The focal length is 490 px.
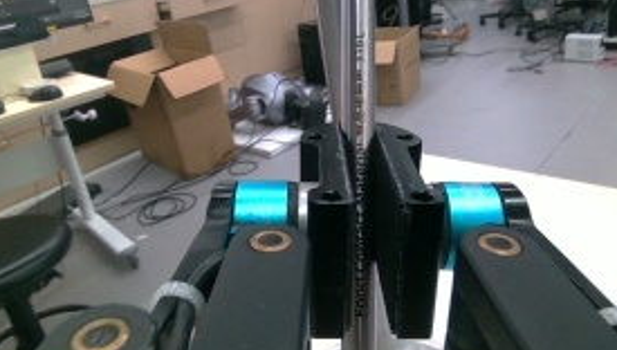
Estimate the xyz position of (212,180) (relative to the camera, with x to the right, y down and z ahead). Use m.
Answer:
(-0.438, 0.022, 2.213)

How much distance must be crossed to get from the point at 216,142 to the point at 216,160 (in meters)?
0.089

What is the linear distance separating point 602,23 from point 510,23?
85.9 centimetres

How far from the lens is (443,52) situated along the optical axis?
3.631 meters

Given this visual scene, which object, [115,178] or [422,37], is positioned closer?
[115,178]

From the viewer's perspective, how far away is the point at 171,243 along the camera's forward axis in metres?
1.798

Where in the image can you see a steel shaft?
[351, 43]

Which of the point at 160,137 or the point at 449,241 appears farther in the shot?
the point at 160,137

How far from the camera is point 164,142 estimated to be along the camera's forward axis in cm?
223.3

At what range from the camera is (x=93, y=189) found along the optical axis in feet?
7.315

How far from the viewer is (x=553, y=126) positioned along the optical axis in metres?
2.263

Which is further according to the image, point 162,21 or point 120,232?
point 162,21

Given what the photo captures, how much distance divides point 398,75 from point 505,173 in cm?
210.2

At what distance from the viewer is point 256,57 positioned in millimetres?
3029

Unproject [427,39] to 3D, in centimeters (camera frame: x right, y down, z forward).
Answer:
(95.4, -109.6, 385.8)

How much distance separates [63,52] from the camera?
226.5 cm

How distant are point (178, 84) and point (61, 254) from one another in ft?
3.584

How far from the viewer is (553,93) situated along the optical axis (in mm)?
2616
